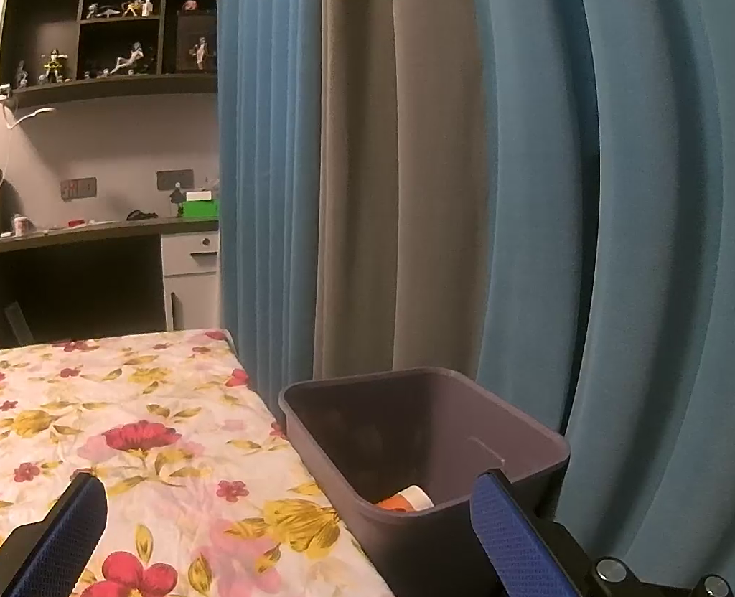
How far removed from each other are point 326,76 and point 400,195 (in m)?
0.215

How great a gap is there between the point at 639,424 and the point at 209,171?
6.636ft

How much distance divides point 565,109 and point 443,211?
199 mm

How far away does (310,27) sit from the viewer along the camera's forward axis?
628mm

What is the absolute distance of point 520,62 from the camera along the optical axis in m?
0.388

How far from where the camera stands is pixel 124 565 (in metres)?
0.229

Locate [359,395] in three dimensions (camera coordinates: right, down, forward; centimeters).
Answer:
(-0.8, 10.9, 49.2)

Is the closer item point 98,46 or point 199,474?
point 199,474

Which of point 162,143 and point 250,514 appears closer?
point 250,514

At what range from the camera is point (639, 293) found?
306 mm

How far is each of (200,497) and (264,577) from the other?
10.3cm

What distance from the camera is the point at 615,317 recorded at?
12.90 inches

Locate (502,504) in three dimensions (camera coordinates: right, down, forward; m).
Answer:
(0.032, 0.045, 0.090)

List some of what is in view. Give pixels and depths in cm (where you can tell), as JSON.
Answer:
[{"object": "desk", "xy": [87, 246]}, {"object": "dark grey bin", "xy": [520, 454], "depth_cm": 42.5}]

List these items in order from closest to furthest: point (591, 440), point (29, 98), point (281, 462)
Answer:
point (591, 440) < point (281, 462) < point (29, 98)

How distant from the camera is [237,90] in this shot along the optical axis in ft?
3.871

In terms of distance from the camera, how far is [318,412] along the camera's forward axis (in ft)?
1.528

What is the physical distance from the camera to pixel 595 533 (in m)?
0.326
